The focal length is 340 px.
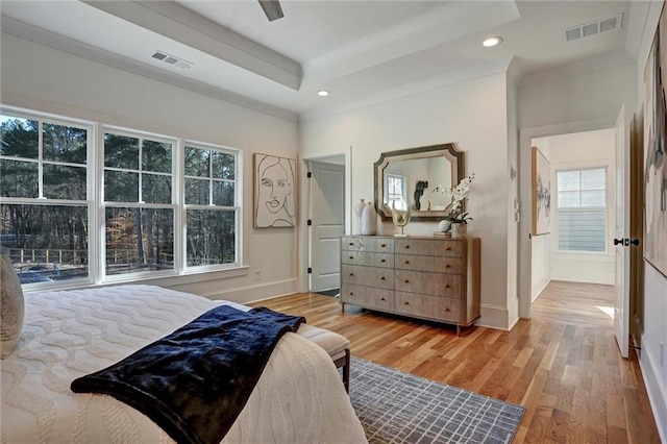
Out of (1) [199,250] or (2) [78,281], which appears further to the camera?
(1) [199,250]

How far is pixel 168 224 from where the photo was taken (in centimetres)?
381

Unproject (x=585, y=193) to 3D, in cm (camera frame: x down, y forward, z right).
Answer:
(-51, 606, 444)

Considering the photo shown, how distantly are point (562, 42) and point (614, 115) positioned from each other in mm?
929

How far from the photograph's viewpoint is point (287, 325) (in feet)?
5.00

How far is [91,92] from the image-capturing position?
124 inches

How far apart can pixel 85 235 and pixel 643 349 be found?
4648mm

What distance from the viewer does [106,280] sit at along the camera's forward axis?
3295 millimetres

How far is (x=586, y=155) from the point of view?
19.4 ft

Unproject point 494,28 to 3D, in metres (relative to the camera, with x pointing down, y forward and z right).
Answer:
(-1.58, 2.80, 1.31)

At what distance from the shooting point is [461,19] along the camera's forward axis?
9.50ft

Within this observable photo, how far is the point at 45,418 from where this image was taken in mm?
857

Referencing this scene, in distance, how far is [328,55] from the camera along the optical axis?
3754mm

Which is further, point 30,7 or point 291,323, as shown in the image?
point 30,7

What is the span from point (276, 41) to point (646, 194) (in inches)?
131

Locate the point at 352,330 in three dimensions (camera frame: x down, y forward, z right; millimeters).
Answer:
(1077, 3402, 191)

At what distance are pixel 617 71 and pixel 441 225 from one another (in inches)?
86.9

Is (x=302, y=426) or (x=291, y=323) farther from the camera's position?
(x=291, y=323)

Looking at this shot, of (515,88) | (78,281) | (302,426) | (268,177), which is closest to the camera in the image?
(302,426)

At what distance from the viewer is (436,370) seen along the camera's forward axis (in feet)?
8.21

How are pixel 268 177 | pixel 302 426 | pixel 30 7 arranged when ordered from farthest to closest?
pixel 268 177 > pixel 30 7 > pixel 302 426

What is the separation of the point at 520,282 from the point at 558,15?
258cm

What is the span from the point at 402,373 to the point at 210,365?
5.51 feet
